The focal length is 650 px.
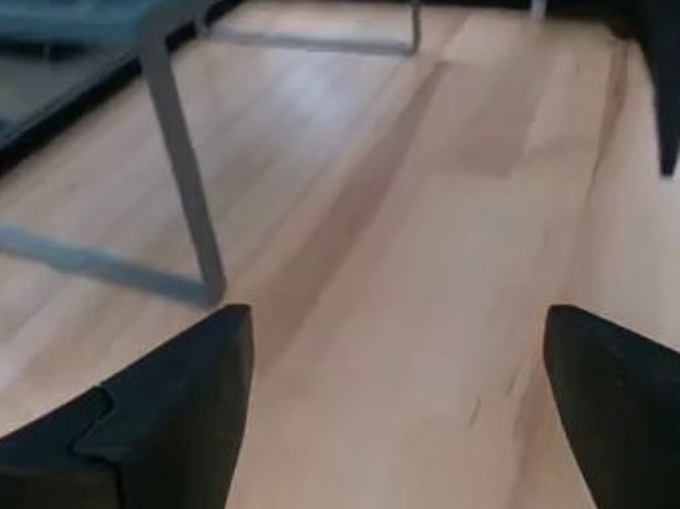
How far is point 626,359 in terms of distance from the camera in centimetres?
8.2

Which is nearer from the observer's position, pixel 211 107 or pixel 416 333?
pixel 416 333

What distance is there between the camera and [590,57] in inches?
19.80

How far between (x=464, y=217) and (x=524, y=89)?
160 mm

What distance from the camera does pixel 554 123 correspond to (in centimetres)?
43.4

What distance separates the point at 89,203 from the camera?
1.392 ft

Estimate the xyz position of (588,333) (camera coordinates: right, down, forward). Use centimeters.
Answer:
(3.5, 1.1, 9.2)

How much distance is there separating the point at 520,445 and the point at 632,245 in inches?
5.47

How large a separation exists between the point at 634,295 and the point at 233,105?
330mm

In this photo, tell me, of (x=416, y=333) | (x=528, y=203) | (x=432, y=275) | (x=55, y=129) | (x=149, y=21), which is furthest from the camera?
(x=55, y=129)

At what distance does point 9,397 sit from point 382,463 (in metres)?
0.178

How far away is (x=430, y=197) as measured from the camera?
387 mm

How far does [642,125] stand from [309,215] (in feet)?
0.746

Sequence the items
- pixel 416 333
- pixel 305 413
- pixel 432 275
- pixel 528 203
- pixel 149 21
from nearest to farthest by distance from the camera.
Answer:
pixel 149 21, pixel 305 413, pixel 416 333, pixel 432 275, pixel 528 203

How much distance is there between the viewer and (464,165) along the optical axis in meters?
0.408

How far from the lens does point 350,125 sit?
1.518 ft

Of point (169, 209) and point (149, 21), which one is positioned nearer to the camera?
point (149, 21)

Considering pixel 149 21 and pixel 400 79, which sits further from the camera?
pixel 400 79

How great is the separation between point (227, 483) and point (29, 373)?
0.261 metres

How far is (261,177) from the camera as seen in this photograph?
1.394 feet

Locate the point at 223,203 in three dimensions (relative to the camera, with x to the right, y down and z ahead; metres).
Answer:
(-0.073, -0.032, 0.407)

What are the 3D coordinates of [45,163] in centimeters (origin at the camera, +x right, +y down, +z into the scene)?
(-21.5, -6.7, 47.1)

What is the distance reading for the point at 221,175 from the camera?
1.418 ft
